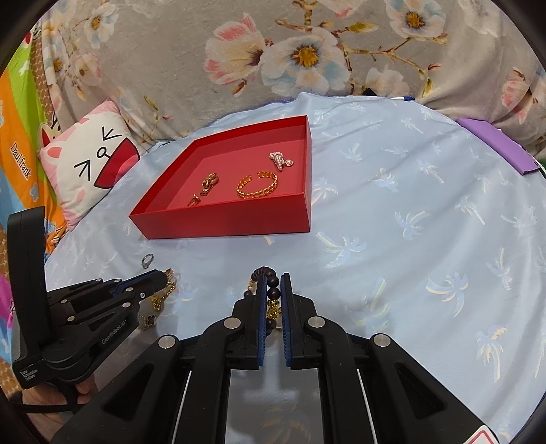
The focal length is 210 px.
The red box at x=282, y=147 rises 5 centimeters from the bed.
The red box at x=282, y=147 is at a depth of 37 centimeters.
